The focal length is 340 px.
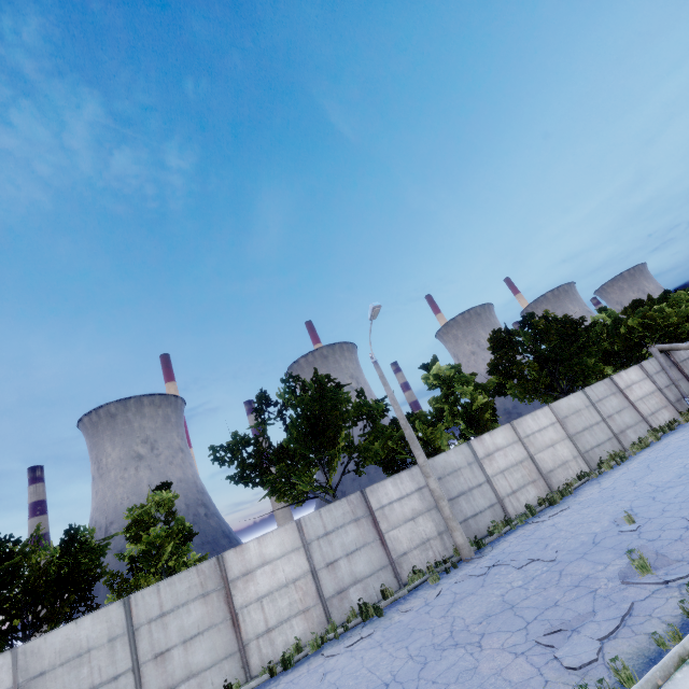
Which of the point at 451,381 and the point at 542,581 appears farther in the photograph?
the point at 451,381

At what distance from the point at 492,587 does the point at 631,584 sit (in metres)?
3.80

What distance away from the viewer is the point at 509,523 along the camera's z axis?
14.1 meters

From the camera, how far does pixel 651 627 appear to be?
5742 millimetres

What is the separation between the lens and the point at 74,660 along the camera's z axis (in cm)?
1016

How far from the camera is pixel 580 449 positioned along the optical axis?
17.9m

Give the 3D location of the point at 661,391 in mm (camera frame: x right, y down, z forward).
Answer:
(19657, 2904, 21359)

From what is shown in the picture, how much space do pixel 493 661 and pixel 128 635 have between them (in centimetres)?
1077

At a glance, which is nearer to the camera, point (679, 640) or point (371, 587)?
point (679, 640)

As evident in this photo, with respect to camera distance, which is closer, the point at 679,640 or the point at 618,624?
the point at 679,640

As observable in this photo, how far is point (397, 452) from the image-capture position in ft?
70.4

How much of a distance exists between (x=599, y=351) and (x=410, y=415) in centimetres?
1617

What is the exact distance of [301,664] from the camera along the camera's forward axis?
1036 cm

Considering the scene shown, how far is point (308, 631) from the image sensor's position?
1182cm

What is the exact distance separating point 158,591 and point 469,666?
32.2ft

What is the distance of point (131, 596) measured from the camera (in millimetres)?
11078

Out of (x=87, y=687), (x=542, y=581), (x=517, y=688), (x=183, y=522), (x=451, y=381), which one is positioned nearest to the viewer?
(x=517, y=688)

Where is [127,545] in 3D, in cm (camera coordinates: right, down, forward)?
(-1008, 933, 1602)

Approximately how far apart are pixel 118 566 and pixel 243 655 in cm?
7507

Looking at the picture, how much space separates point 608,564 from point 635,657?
350 centimetres

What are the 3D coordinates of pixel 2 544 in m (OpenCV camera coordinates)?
(-14.36, 8.39, 14.47)

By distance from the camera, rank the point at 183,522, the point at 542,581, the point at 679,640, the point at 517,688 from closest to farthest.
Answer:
the point at 679,640
the point at 517,688
the point at 542,581
the point at 183,522

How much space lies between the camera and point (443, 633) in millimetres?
8508
